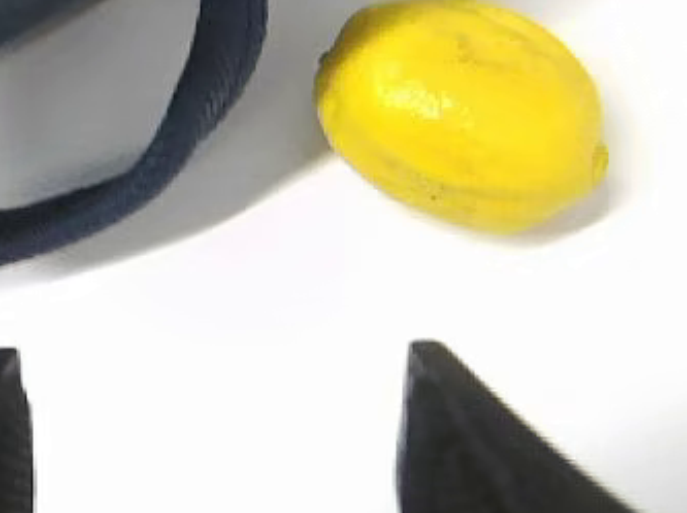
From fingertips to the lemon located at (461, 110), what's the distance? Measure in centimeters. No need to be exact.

The lemon located at (461, 110) is located 15 cm from the end effector's fingertips.

